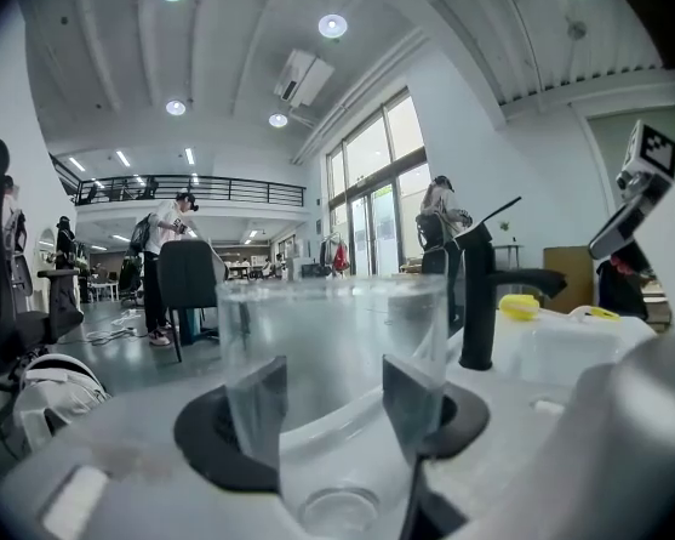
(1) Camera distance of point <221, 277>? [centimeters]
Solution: 106.8 centimeters
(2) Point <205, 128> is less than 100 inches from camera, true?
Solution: no
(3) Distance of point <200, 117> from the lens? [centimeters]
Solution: 385.7 centimeters
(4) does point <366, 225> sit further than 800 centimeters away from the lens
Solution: no
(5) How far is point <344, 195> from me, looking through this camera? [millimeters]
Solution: 4790 millimeters
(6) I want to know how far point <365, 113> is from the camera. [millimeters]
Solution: 3656 millimeters
